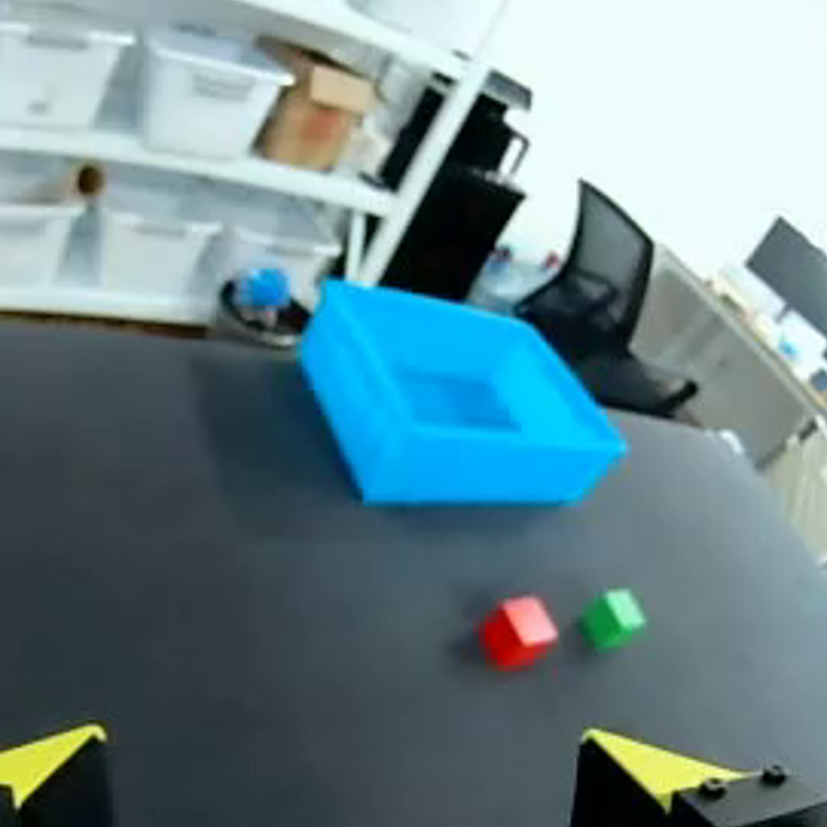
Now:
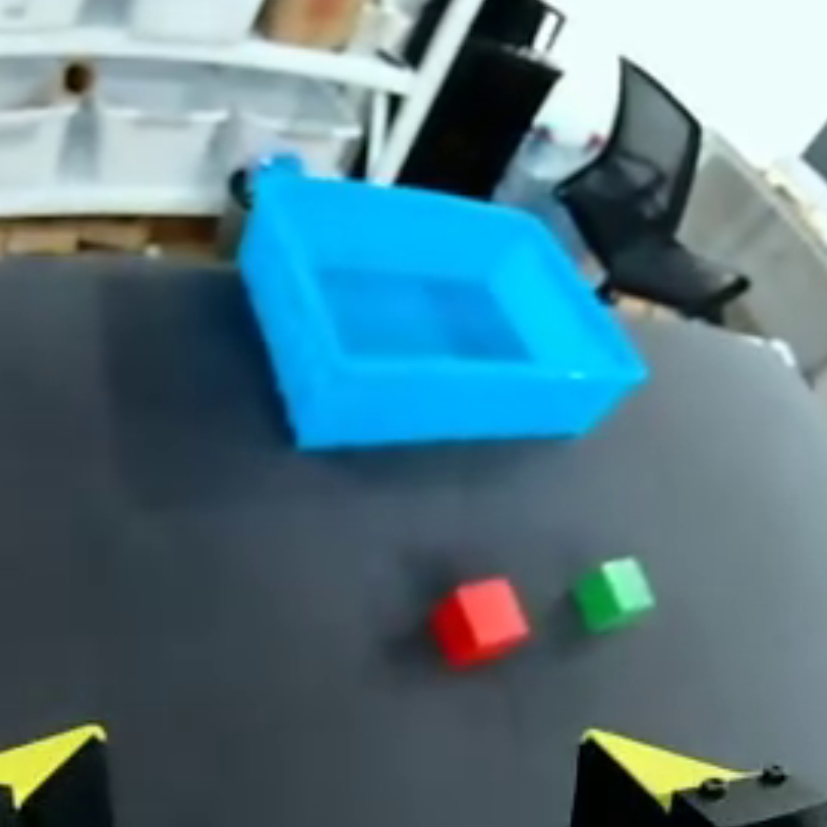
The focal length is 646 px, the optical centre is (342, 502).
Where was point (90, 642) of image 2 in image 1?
[216, 634]
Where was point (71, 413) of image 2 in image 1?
[178, 456]
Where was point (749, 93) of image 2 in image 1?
[696, 204]
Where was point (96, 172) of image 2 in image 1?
[95, 274]
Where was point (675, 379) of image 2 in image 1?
[650, 456]
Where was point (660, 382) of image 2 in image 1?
[638, 457]
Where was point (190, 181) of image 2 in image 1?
[181, 290]
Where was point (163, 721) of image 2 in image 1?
[284, 698]
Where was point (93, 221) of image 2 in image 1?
[87, 321]
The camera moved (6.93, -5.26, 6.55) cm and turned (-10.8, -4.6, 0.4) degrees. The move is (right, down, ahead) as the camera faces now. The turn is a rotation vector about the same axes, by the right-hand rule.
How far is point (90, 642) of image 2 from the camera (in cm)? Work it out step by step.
Match in image 1: (216, 634)
Lens distortion: too large to triangulate
Depth: about 25.0 cm
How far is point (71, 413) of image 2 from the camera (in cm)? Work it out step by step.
Match in image 1: (178, 456)
Lens distortion: too large to triangulate
Depth: about 30.7 cm
